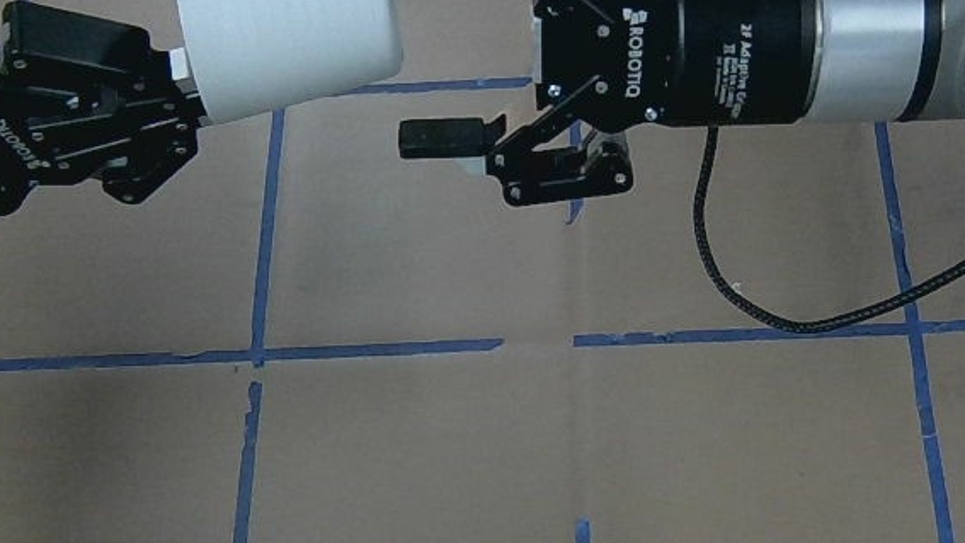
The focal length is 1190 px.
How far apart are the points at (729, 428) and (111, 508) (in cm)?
44.5
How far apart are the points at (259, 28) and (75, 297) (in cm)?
51.9
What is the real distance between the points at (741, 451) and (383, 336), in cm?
27.9
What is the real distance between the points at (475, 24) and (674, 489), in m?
0.44
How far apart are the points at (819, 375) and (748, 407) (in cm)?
5.8
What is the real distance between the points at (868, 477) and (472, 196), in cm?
37.3
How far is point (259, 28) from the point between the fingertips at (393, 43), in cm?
5.6
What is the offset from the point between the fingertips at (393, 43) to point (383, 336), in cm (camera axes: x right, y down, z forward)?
-6.1, 11.5, 39.7
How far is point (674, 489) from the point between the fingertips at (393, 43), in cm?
42.7
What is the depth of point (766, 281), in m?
0.90
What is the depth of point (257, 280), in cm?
91.9
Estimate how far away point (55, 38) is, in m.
0.49
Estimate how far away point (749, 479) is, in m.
0.83
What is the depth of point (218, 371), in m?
0.89
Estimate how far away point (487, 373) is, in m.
0.88
